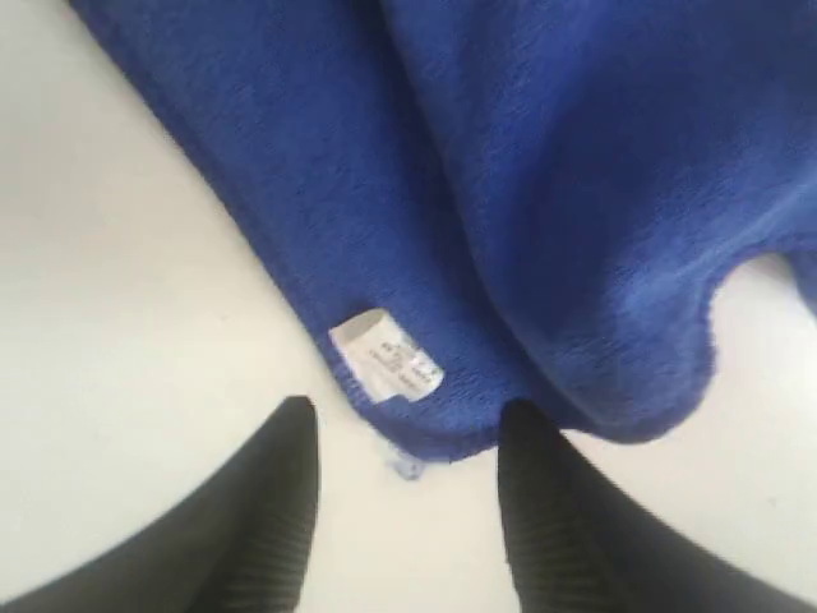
the small white tag at pixel (386, 362) long side - 28 millimeters
